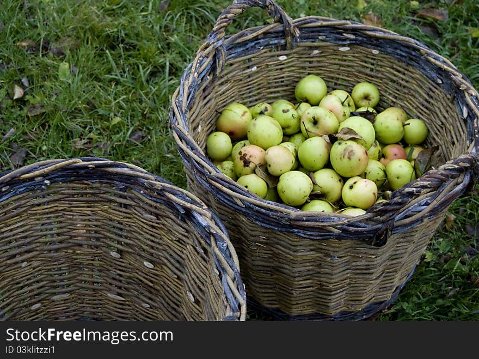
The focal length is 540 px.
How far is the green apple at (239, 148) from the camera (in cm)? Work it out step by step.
Edge pixels: (248, 140), (231, 157)
Physical span ≈ 11.3 cm
Span in pixels = sqrt((248 - 231)^2 + (157 - 140)^2) = 24 px
Distance from the camera = focal length * physical span / span in pixels = 540 * 11.3 / 24 = 254.2 cm
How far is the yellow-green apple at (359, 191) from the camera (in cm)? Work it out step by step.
Edge pixels: (341, 192), (378, 192)
Physical span ≈ 14.6 cm
Span in pixels = 378 - 341 = 37 px
Distance from the camera = focal length * physical span / span in pixels = 540 * 14.6 / 37 = 213.1 cm
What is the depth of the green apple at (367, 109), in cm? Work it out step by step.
Edge pixels: (355, 111), (376, 112)
Physical span ≈ 10.6 cm
Span in pixels = sqrt((376 - 355)^2 + (112 - 111)^2) = 21 px
Distance from the camera = focal length * physical span / span in pixels = 540 * 10.6 / 21 = 272.6 cm
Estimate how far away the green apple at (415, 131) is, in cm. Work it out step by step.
Edge pixels: (415, 118), (415, 145)
Physical span ≈ 12.9 cm
Span in pixels = 145 - 118 = 27 px
Distance from the camera = focal length * physical span / span in pixels = 540 * 12.9 / 27 = 258.0 cm
